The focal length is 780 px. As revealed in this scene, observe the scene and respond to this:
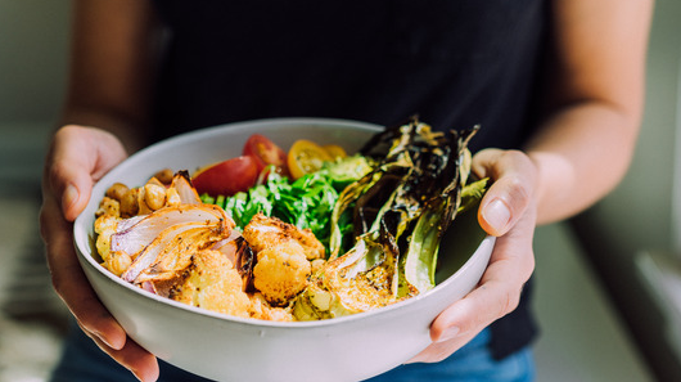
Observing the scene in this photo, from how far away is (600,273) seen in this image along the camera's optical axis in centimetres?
132

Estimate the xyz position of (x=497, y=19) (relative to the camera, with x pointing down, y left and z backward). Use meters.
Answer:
(-0.18, -0.16, -0.80)

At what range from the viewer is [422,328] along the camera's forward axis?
0.51 m

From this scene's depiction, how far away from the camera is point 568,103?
90cm

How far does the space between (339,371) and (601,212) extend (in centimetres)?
91

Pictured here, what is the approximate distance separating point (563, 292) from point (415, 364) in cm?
43

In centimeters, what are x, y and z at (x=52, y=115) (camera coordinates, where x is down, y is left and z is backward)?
(-23, 87, -238)

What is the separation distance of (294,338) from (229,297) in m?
0.05

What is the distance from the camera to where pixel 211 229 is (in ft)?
1.79

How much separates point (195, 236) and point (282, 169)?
0.17 m

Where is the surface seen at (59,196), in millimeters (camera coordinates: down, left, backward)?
(4, 220, -617)

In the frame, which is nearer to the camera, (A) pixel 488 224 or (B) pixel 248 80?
(A) pixel 488 224

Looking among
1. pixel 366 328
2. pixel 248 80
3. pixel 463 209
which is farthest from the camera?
pixel 248 80

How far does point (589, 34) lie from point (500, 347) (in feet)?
1.17

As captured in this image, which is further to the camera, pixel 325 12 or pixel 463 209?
pixel 325 12

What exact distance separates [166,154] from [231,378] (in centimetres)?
26

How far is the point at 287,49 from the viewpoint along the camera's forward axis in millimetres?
874

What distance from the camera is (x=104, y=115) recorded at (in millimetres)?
947

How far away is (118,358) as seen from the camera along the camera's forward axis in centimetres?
56

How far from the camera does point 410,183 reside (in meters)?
0.61

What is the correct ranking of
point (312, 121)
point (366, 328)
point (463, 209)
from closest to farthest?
point (366, 328), point (463, 209), point (312, 121)

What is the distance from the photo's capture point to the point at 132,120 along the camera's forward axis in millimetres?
987

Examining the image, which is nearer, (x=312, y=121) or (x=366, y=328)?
(x=366, y=328)
